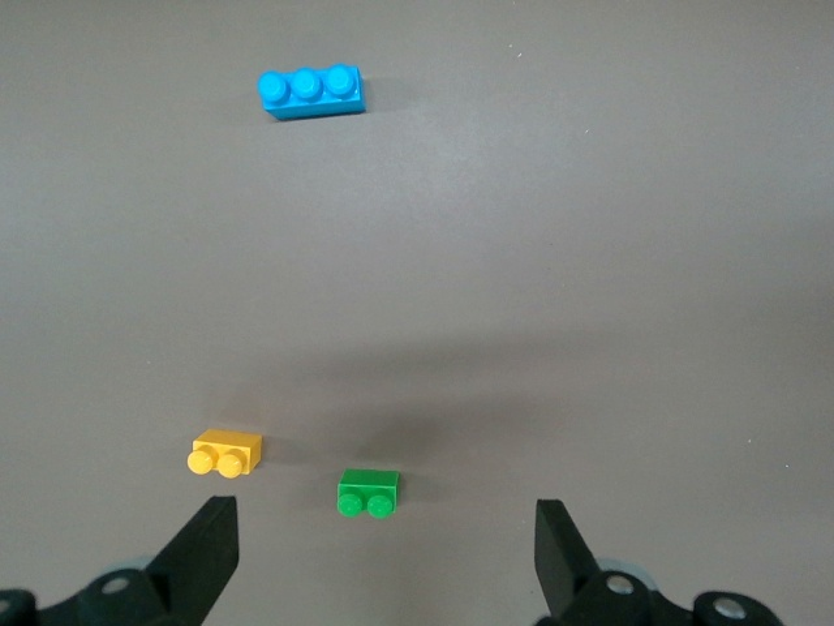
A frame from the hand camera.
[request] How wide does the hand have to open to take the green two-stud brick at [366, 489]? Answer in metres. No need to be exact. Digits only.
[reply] 0.06
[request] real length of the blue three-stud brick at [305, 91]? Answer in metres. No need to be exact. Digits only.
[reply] 0.09
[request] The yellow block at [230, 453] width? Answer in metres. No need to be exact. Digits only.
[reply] 0.07
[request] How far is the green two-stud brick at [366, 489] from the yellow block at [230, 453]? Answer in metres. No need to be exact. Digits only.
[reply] 0.15
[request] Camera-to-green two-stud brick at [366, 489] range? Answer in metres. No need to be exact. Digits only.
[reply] 0.54
